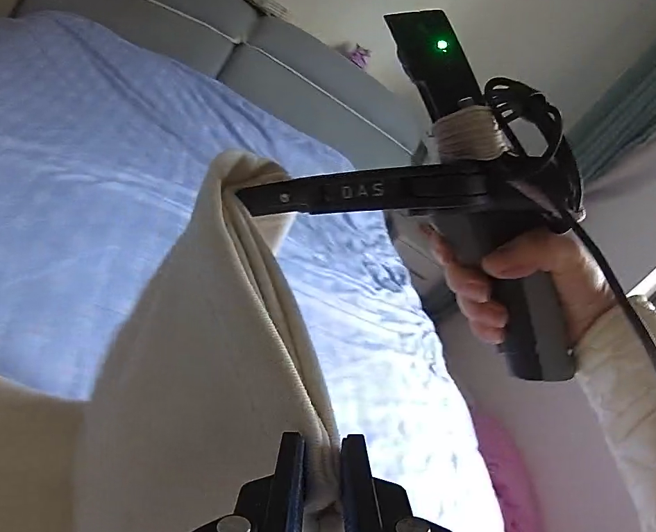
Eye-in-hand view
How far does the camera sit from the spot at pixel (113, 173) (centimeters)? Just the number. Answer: 71.8
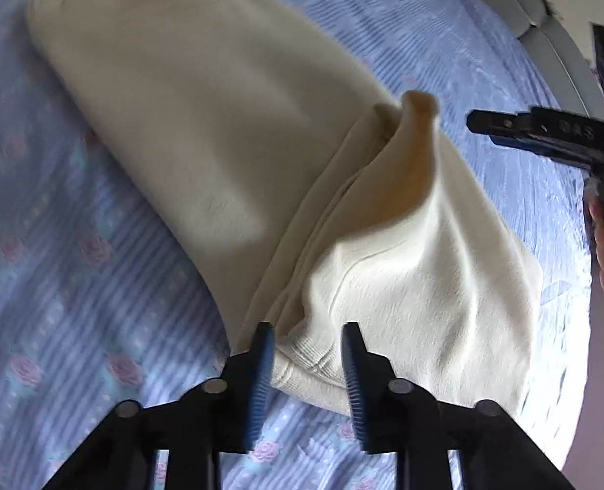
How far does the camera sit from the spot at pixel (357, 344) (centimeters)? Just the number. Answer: 9.9
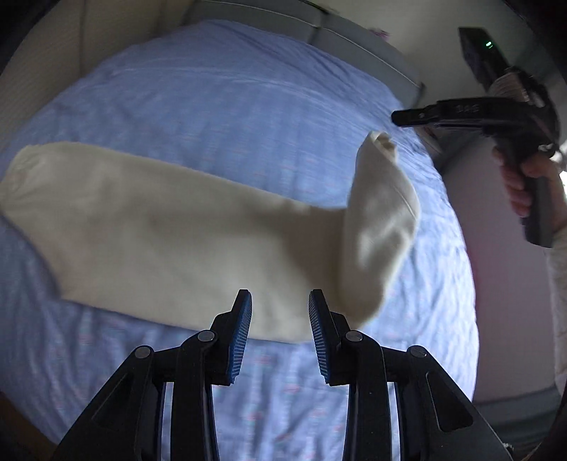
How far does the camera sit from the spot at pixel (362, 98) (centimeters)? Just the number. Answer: 87.4
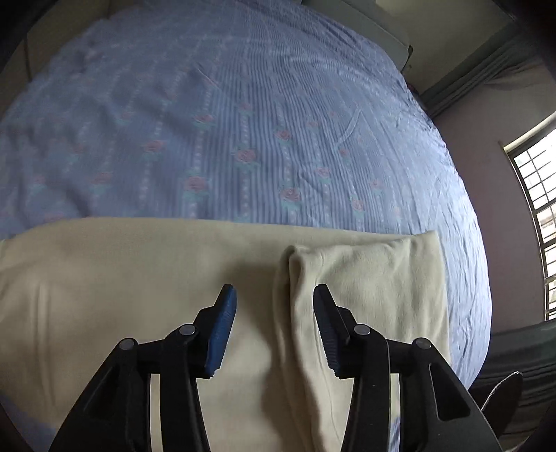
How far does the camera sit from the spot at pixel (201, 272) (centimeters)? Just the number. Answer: 16.9
